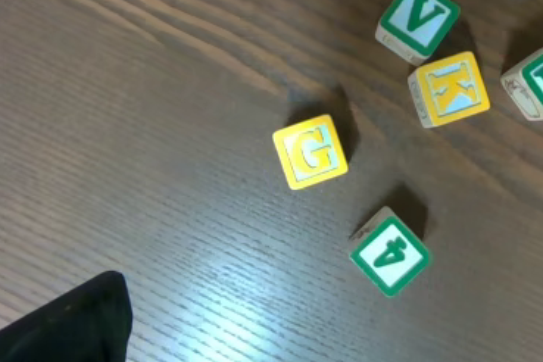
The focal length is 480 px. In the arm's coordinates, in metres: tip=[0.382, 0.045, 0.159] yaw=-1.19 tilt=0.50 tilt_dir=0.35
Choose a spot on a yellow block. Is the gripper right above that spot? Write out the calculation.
Yellow block: pixel (309, 150)
Spot straight below the gripper: (330, 206)
Offset right in the picture: about -0.011 m
Offset up in the picture: about 0.030 m
Picture right, in the arm's axes = (cos(yaw), sin(yaw)) = (cos(-1.19), sin(-1.19)) = (0.372, -0.928)
Picture up, in the arm's axes = (-sin(yaw), cos(yaw)) = (0.928, 0.372)
Move = offset right * picture right + offset up * picture up = -0.011 * (0.372, -0.928) + 0.030 * (0.928, 0.372) = (0.024, 0.021) m
Target = tip + move = (0.382, 0.045) + (0.024, 0.021) = (0.406, 0.066) m
Distance to move = sqrt(0.024^2 + 0.021^2) = 0.032 m
Lined up (within 0.02 m)? 0.032 >= 0.02, so no
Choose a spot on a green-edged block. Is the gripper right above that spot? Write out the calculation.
Green-edged block: pixel (390, 258)
Spot straight below the gripper: (330, 206)
Offset right in the picture: about 0.029 m
Offset up in the picture: about -0.021 m
Picture right, in the arm's axes = (cos(yaw), sin(yaw)) = (cos(-1.19), sin(-1.19)) = (0.372, -0.928)
Picture up, in the arm's axes = (-sin(yaw), cos(yaw)) = (0.928, 0.372)
Move = offset right * picture right + offset up * picture up = 0.029 * (0.372, -0.928) + (-0.021) * (0.928, 0.372) = (-0.009, -0.035) m
Target = tip + move = (0.382, 0.045) + (-0.009, -0.035) = (0.373, 0.010) m
Distance to move = sqrt((-0.009)^2 + (-0.035)^2) = 0.036 m
Lined up (within 0.02 m)? 0.036 >= 0.02, so no
